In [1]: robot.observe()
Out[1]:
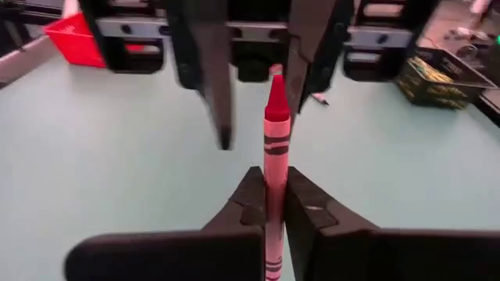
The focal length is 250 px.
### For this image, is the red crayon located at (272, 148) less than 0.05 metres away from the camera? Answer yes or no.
no

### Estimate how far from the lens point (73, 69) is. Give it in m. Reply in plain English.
In camera coordinates, point (73, 69) has a depth of 0.41 metres.

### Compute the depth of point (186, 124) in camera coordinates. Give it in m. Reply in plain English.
Relative to the camera, point (186, 124) sits at a depth of 0.33 metres.

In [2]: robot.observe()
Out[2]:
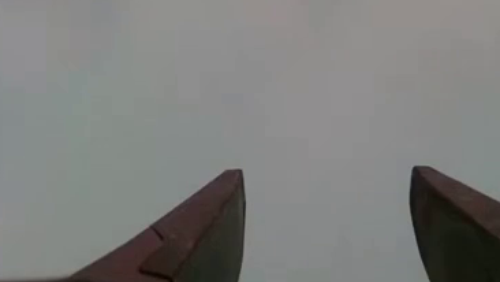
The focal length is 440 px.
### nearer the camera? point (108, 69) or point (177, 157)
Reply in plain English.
Between point (108, 69) and point (177, 157), the one more in the foreground is point (177, 157).

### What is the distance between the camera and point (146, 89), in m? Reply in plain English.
The camera's distance to point (146, 89) comes out to 0.25 metres.

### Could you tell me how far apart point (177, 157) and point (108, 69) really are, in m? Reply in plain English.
Taking depth into account, point (177, 157) and point (108, 69) are 0.08 metres apart.

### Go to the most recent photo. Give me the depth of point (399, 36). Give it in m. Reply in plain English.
The camera's distance to point (399, 36) comes out to 0.27 metres.

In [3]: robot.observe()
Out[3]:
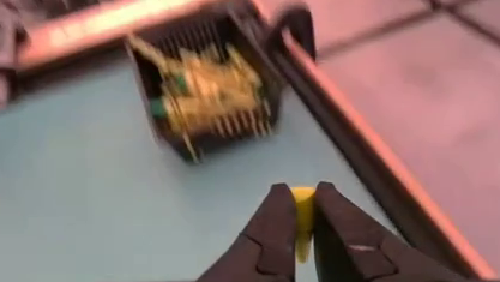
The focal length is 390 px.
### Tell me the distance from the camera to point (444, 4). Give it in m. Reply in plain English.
The depth of point (444, 4) is 1.77 metres.

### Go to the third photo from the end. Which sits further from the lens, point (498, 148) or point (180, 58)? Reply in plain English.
Of the two, point (180, 58) and point (498, 148), the farther is point (498, 148).

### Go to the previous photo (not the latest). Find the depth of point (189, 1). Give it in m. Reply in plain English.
The range from the camera to point (189, 1) is 0.30 metres.

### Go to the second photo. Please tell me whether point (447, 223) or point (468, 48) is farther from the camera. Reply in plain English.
For point (447, 223) versus point (468, 48), the deeper object is point (468, 48).

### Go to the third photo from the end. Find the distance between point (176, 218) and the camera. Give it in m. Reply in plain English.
Measured from the camera, point (176, 218) is 0.23 metres away.

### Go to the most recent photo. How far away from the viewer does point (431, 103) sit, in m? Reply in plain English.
The range from the camera to point (431, 103) is 1.38 metres.

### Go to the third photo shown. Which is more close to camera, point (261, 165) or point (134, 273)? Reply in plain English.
Between point (261, 165) and point (134, 273), the one more in the foreground is point (134, 273).

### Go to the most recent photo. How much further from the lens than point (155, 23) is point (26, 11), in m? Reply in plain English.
The offset in depth of point (26, 11) relative to point (155, 23) is 1.70 metres.

